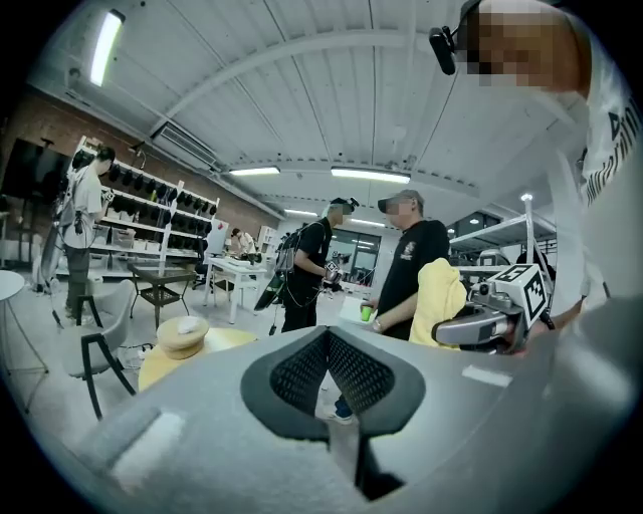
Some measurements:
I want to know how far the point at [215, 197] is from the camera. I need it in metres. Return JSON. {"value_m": 3.69}
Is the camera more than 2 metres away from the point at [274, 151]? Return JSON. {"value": true}
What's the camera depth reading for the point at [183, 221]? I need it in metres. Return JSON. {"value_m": 2.48}
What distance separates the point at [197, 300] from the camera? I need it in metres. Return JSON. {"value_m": 2.13}
